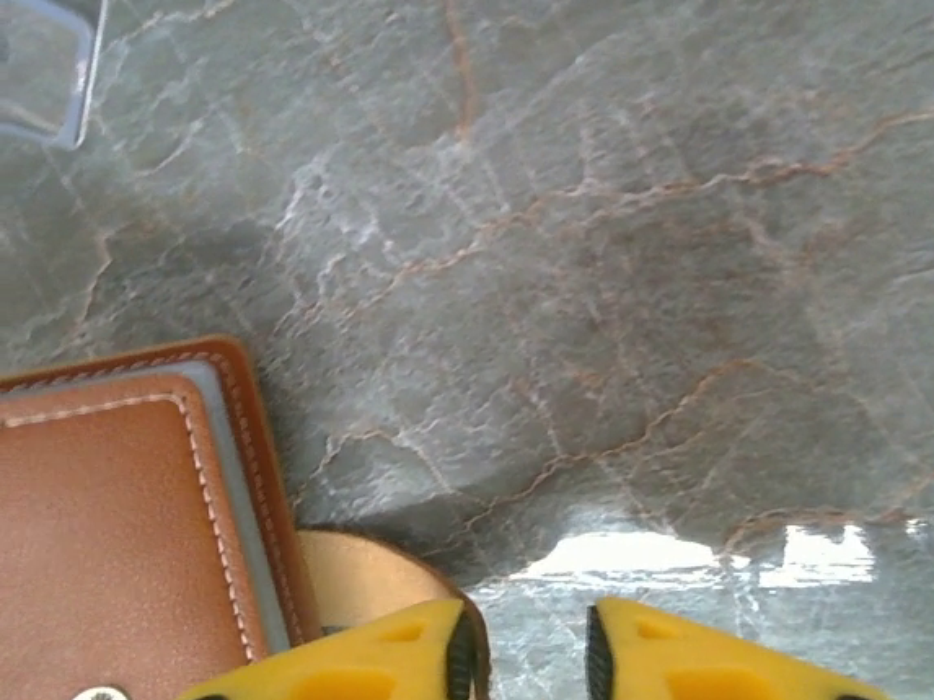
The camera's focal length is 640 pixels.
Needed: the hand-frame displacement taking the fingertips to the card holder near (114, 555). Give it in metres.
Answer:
0.066 left, then 0.004 up, then 0.010 forward
